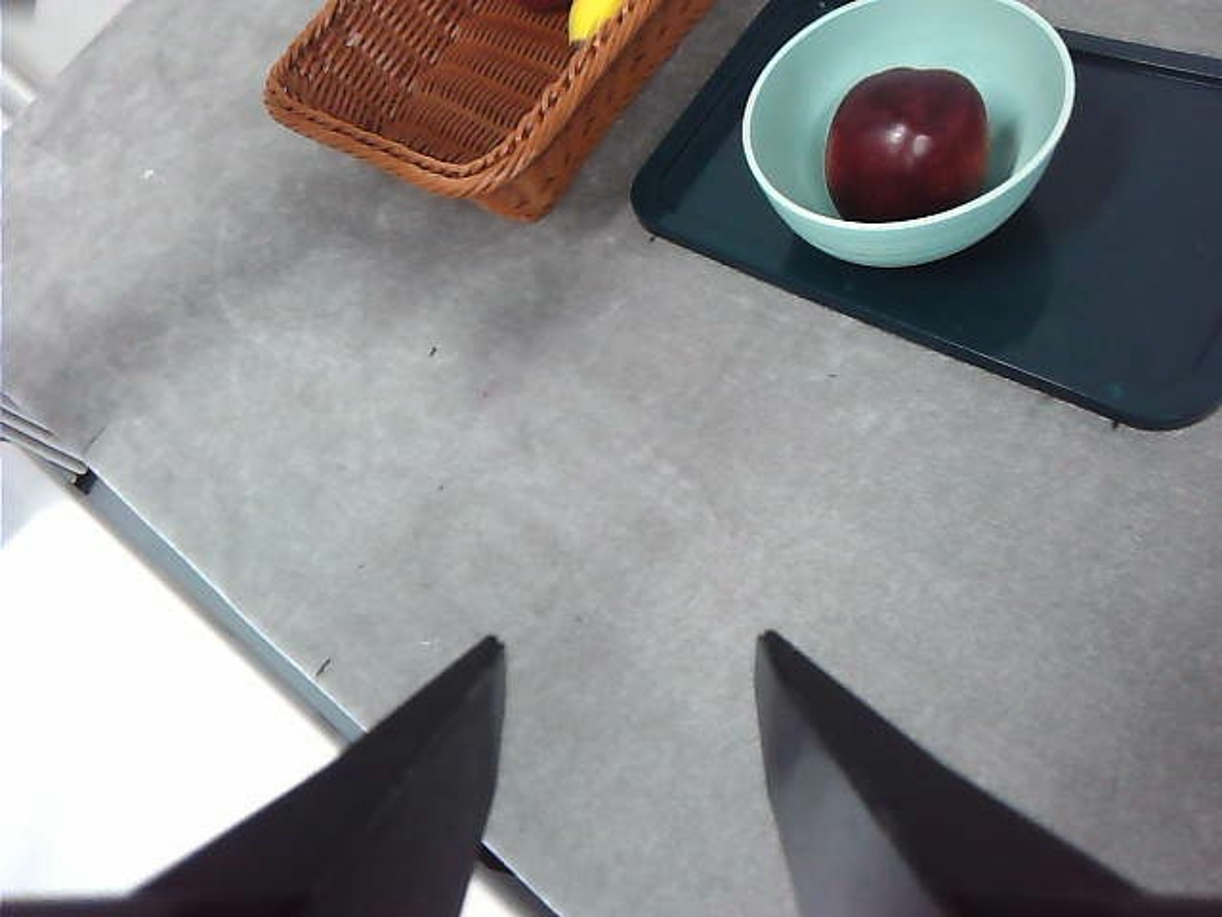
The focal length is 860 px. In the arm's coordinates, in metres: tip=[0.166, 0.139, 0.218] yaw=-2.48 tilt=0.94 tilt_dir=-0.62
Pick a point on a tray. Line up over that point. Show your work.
Tray: at (1106, 287)
Going straight down, the gripper lands at: (838, 825)
Offset right in the picture ≈ 0.122 m
Offset up in the picture ≈ 0.185 m
Picture right, in the arm's axes = (cos(yaw), sin(yaw)) = (cos(-2.48), sin(-2.48)) = (-0.789, -0.614)
Picture up, in the arm's axes = (-sin(yaw), cos(yaw)) = (0.614, -0.789)
Move = offset right × picture right + offset up × picture up = 0.122 × (-0.789, -0.614) + 0.185 × (0.614, -0.789) = (0.017, -0.221) m
New position = tip + move = (0.166, 0.139) + (0.017, -0.221) = (0.183, -0.082) m
Distance to move = √(0.017² + (-0.221)²) = 0.222 m
Lined up to begin with (within 0.02 m)? 0.222 ≥ 0.02, so no
